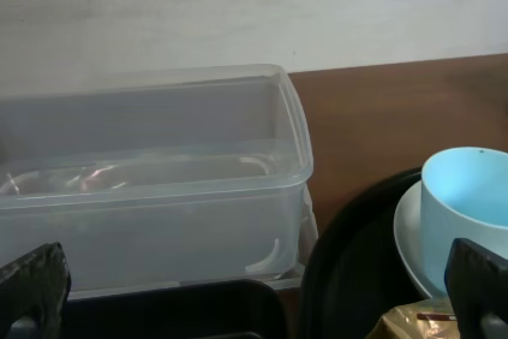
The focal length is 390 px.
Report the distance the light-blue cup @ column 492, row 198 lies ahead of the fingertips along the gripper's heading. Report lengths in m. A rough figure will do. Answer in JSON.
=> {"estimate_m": 0.15}
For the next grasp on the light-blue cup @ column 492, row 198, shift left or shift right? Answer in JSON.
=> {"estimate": "right"}
